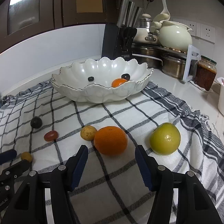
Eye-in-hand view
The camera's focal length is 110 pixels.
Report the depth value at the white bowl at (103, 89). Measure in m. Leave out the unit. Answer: 0.179
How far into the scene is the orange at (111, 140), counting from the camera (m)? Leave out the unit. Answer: 0.131
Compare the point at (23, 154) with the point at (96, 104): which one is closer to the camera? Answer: point at (23, 154)
